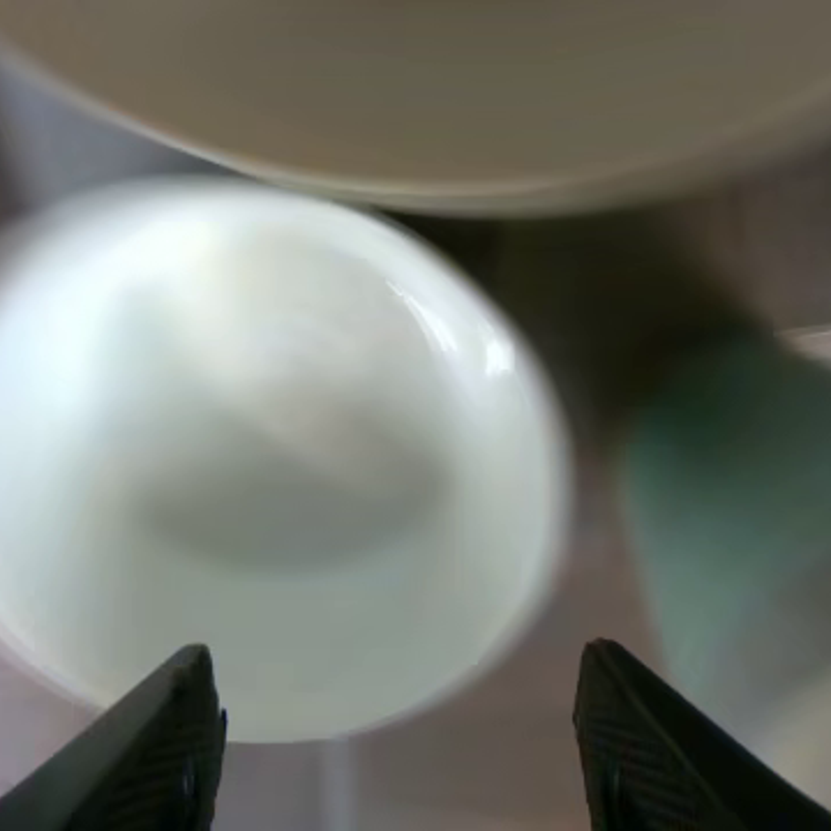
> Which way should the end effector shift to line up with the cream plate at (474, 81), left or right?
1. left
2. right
2
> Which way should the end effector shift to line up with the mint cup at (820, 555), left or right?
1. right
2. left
1
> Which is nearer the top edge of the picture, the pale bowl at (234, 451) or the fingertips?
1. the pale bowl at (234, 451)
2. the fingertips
1
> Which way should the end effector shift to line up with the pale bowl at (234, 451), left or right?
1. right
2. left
2
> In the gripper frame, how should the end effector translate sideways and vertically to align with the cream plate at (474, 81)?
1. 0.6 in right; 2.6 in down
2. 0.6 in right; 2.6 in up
2
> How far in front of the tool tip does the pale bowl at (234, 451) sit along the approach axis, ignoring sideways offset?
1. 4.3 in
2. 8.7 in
1
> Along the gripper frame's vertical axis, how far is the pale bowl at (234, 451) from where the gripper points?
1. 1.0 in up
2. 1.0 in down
2
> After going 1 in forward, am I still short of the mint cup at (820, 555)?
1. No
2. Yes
1
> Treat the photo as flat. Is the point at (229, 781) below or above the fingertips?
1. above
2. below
2
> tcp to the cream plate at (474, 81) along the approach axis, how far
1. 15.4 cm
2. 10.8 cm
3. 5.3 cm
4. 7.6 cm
2
